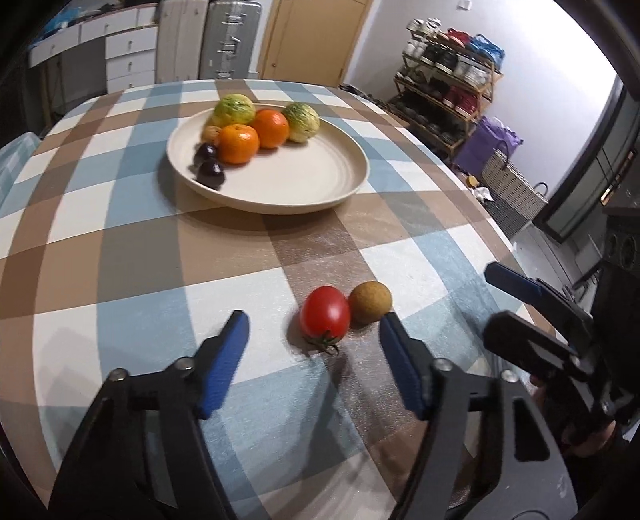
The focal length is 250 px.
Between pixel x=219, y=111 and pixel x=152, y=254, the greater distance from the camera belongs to pixel x=219, y=111.
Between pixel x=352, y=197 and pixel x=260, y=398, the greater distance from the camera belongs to pixel x=352, y=197.
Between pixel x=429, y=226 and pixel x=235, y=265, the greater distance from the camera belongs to pixel x=429, y=226.
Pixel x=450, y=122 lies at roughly 157.0 centimetres from the camera.
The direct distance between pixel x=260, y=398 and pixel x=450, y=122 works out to 215.8 centimetres.
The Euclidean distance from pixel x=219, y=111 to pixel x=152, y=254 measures 19.3 centimetres.
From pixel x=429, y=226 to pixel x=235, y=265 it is 23.5 centimetres.
